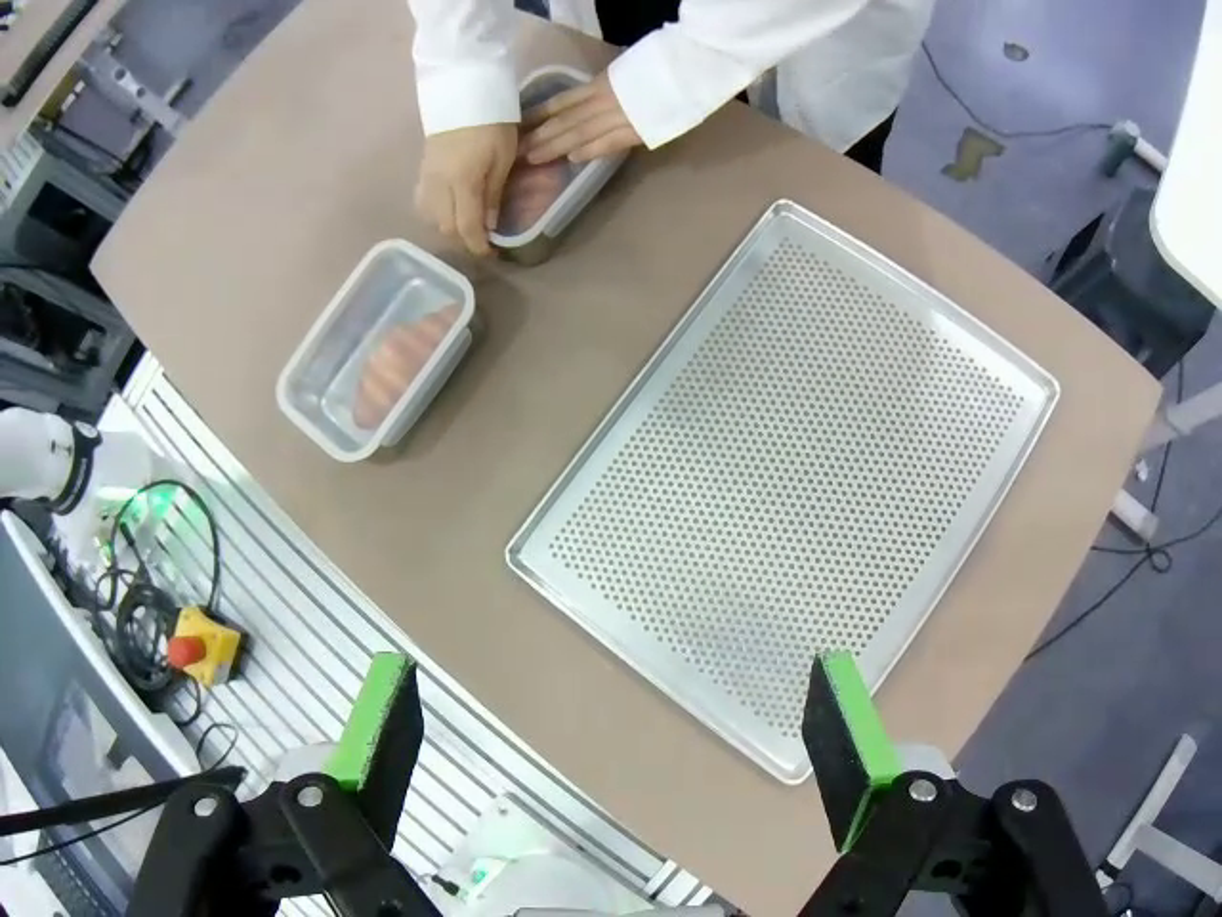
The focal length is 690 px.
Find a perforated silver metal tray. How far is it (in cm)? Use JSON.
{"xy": [778, 501], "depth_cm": 54.6}
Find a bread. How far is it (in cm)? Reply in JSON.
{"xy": [405, 348], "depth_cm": 58.9}
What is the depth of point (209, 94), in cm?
204.9
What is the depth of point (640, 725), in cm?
53.5
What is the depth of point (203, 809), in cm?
8.3
